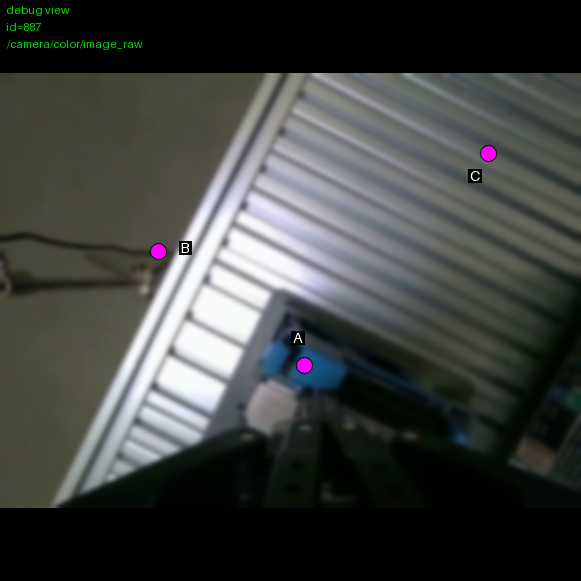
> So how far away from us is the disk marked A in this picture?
0.187 m.
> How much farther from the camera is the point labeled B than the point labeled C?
Around 0.785 m deeper.
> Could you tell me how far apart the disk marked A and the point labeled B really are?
approx 1.042 m
